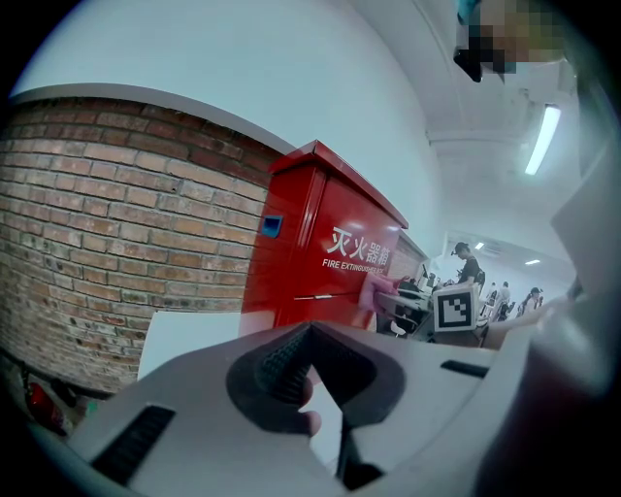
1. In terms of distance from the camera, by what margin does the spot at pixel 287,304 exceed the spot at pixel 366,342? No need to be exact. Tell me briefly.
About 13 cm.
